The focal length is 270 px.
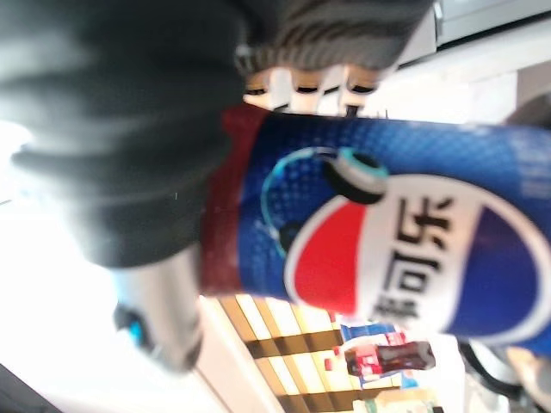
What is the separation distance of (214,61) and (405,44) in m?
0.064

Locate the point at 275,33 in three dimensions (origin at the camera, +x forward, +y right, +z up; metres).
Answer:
(0.060, 0.003, 0.041)

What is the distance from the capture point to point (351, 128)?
0.253 feet

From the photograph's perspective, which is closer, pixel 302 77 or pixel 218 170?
pixel 218 170

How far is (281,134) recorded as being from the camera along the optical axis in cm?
7.9

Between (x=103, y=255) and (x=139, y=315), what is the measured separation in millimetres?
20

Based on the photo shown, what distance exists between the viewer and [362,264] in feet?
0.234

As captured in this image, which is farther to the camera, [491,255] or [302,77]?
[302,77]

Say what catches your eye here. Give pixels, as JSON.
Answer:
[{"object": "label", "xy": [388, 250]}]

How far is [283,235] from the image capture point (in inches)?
3.00

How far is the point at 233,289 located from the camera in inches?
3.41

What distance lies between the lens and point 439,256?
0.067 metres

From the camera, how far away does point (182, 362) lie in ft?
0.282

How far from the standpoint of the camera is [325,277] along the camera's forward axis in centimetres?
7.5

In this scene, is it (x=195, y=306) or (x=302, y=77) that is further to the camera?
(x=302, y=77)

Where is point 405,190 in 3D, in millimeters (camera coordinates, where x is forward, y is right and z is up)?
(69, 36, 7)

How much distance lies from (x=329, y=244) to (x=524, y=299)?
0.046 m

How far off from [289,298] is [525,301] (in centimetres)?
5.7
